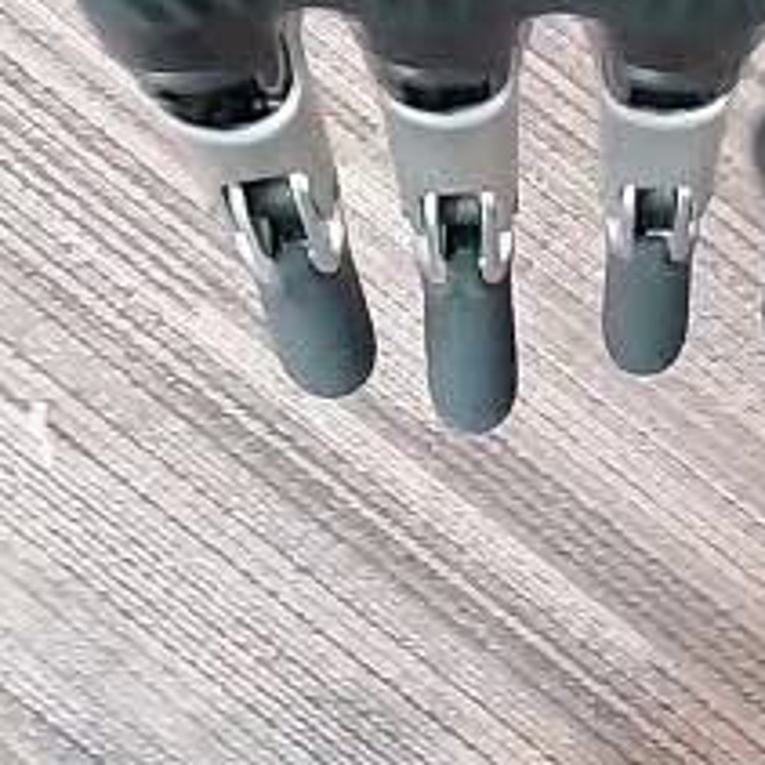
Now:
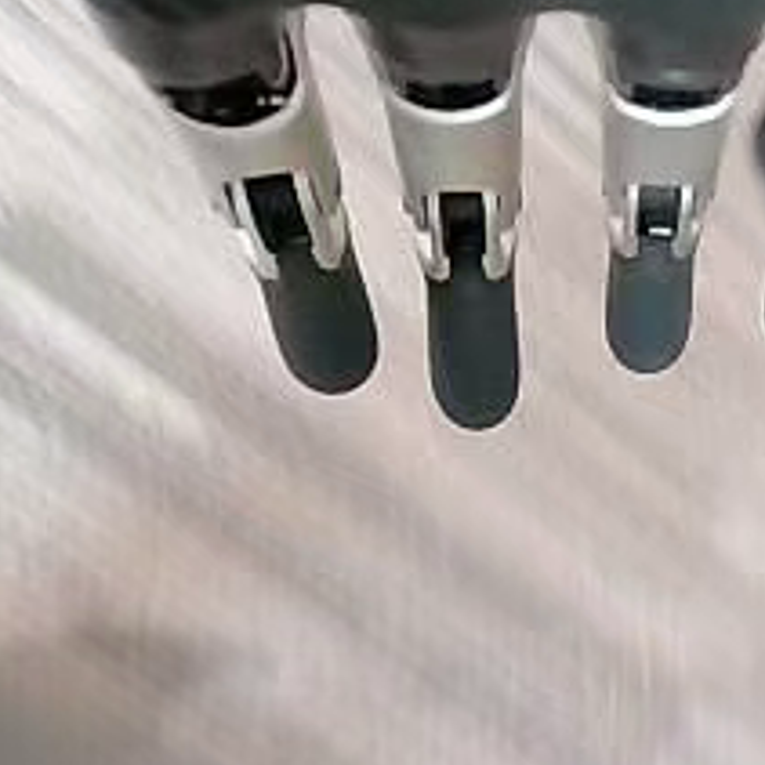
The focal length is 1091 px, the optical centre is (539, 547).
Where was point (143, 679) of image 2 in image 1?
out of view
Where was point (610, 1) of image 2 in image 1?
on the gripper
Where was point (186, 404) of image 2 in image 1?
[617, 610]
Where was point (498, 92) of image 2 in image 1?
on the gripper
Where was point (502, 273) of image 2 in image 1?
on the gripper
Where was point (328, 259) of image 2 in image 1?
on the gripper
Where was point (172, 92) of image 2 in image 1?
on the gripper
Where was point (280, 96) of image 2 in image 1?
on the gripper
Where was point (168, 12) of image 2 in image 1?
on the gripper
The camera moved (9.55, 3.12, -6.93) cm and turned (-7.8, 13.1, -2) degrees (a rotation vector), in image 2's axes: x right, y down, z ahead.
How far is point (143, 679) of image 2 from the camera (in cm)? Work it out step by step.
Match in image 1: out of view, so can't triangulate
Estimated depth ~ 48.4 cm
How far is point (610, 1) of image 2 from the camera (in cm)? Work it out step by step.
Match in image 1: it moves with the camera, so can't triangulate
Estimated depth ~ 7.8 cm
